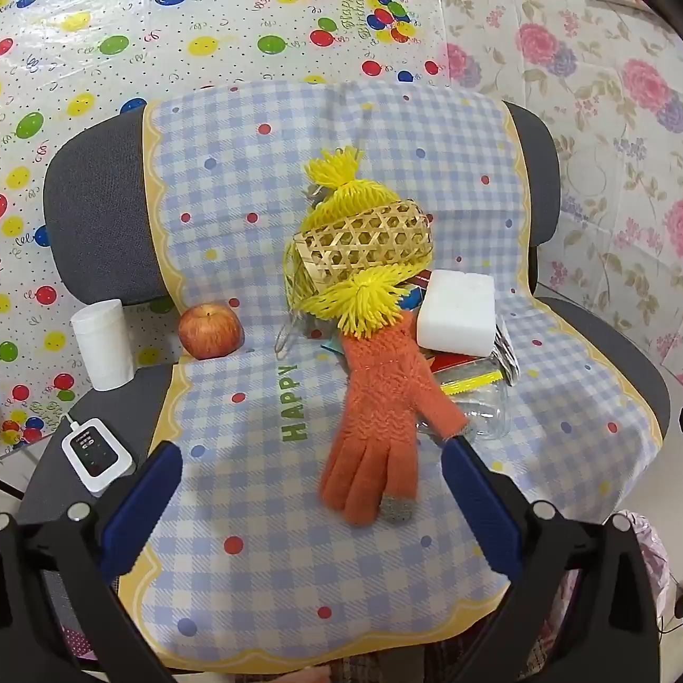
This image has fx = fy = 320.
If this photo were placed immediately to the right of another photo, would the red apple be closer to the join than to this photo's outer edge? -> yes
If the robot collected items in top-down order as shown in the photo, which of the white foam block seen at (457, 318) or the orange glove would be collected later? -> the orange glove
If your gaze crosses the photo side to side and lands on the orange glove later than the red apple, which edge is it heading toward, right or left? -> right
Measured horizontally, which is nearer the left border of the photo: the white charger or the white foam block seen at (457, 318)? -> the white charger
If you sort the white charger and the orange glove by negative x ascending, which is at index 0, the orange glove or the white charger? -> the orange glove
